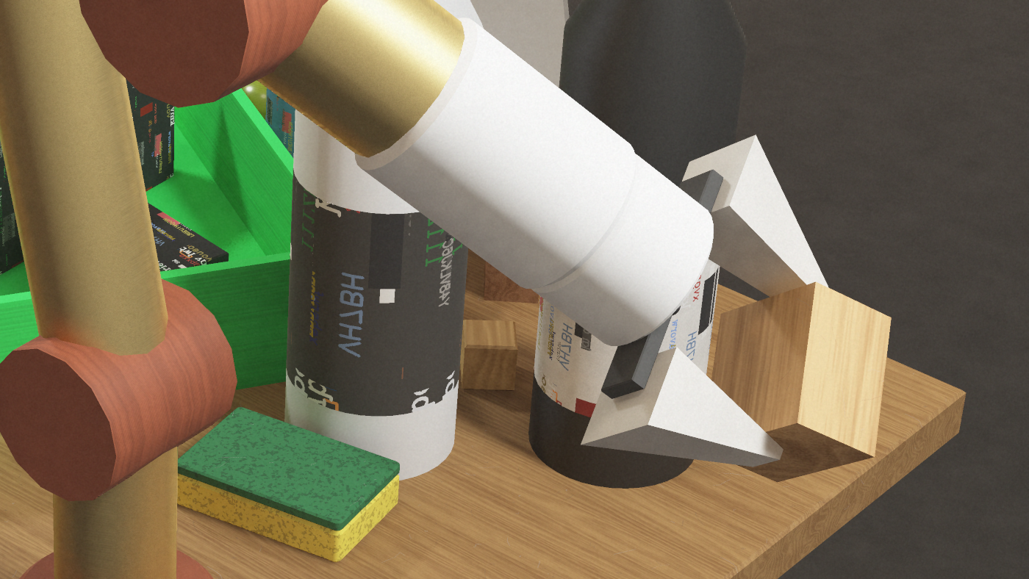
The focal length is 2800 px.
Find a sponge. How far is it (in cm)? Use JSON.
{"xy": [287, 483], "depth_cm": 135.5}
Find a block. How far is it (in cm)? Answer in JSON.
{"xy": [488, 355], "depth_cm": 147.5}
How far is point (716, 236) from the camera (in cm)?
97.3
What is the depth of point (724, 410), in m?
0.939
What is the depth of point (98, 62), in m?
1.125
